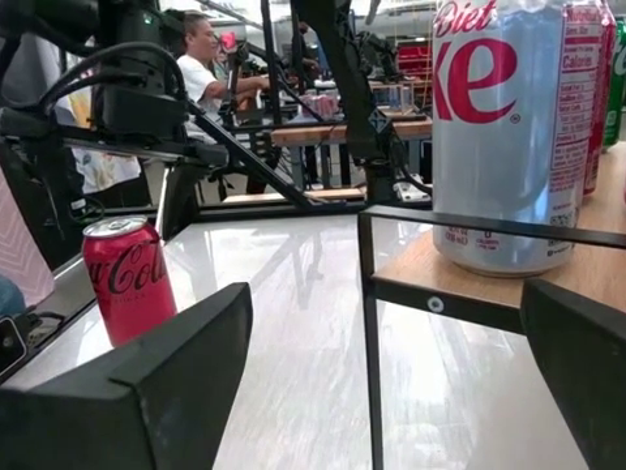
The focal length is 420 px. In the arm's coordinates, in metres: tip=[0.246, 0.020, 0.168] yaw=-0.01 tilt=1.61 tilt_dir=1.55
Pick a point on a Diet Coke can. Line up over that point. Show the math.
Diet Coke can: pixel (515, 46)
Going straight down, the gripper lands: below the image
Offset right in the image ≈ 0.052 m
Offset up in the image ≈ 0.066 m
Image right, in the arm's axes = (cos(yaw), sin(yaw)) = (cos(-0.01), sin(-0.01)) = (1.000, -0.010)
Image up, in the arm's axes = (-sin(yaw), cos(yaw)) = (0.010, 1.000)
Move = offset right × image right + offset up × image up = 0.052 × (1.000, -0.010) + 0.066 × (0.010, 1.000) = (0.053, 0.065) m
Goal = tip + move = (0.246, 0.020) + (0.053, 0.065) = (0.299, 0.085) m
Length of the move = √(0.053² + 0.065²) = 0.084 m
Lined up to begin with (within 0.02 m)? 0.084 ≥ 0.02, so no
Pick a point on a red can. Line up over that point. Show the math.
Red can: pixel (121, 240)
Going straight down, the gripper lands: below the image
Offset right in the image ≈ -0.220 m
Offset up in the image ≈ 0.258 m
Image right, in the arm's axes = (cos(yaw), sin(yaw)) = (cos(-0.01), sin(-0.01)) = (1.000, -0.010)
Image up, in the arm's axes = (-sin(yaw), cos(yaw)) = (0.010, 1.000)
Move = offset right × image right + offset up × image up = -0.220 × (1.000, -0.010) + 0.258 × (0.010, 1.000) = (-0.217, 0.260) m
Goal = tip + move = (0.246, 0.020) + (-0.217, 0.260) = (0.029, 0.280) m
Length of the move = √((-0.217)² + 0.260²) = 0.339 m
Lined up to begin with (within 0.02 m)? 0.339 ≥ 0.02, so no
